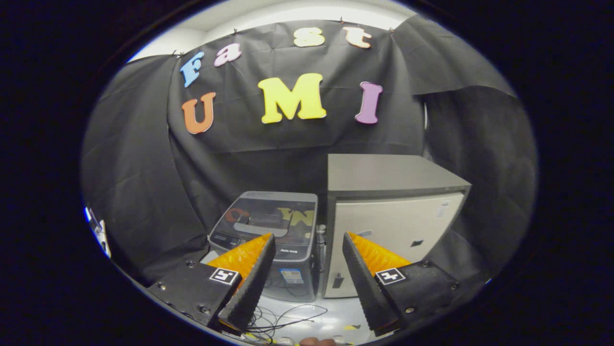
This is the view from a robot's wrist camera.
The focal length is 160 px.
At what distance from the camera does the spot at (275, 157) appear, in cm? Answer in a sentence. Looking through the camera, the spot at (275, 157) is about 92.3 cm away.
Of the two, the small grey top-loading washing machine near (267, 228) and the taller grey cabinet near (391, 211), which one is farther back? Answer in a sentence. Of the small grey top-loading washing machine near (267, 228) and the taller grey cabinet near (391, 211), the one sitting further away is the small grey top-loading washing machine.
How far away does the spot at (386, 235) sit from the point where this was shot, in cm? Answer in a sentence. The spot at (386, 235) has a depth from the camera of 32.1 cm.
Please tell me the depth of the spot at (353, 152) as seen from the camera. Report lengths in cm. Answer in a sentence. The depth of the spot at (353, 152) is 90.7 cm.
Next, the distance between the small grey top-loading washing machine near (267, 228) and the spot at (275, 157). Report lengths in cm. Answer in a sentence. The spot at (275, 157) lies at a distance from the small grey top-loading washing machine near (267, 228) of about 52.9 cm.
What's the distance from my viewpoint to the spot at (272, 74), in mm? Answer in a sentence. The spot at (272, 74) has a depth from the camera of 674 mm.
